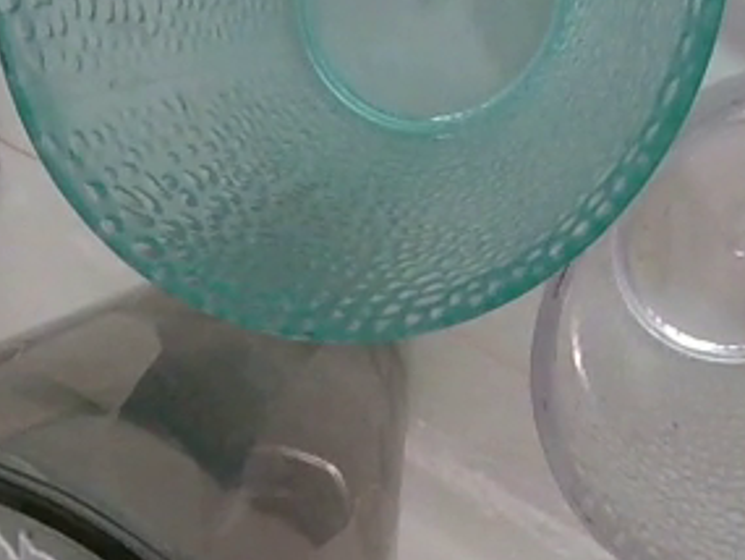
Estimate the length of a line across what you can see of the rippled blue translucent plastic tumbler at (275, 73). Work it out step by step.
True size ≈ 7.3 cm
Edge pixels: (9, 73), (701, 73)
Apparent size = 701 − 9 = 692 px
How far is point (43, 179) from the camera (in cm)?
22.4
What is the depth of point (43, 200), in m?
0.226
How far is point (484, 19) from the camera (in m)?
0.190
